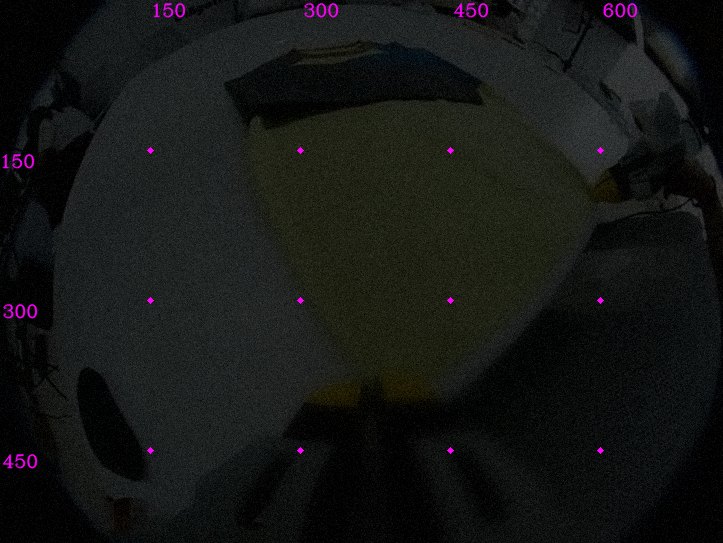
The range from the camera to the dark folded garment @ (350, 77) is 21.2 centimeters.
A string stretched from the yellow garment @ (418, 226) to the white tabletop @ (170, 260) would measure 18.2 centimeters.
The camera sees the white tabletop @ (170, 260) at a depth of 13.2 centimeters.
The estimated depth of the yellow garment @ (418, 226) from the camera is 15.4 centimeters.
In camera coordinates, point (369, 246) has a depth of 14.2 centimeters.
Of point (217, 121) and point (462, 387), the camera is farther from point (217, 121).
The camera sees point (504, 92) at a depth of 27.2 centimeters.
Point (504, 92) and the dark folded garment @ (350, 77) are 27.4 centimeters apart.
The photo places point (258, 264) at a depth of 13.9 centimeters.
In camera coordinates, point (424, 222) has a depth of 15.6 centimeters.
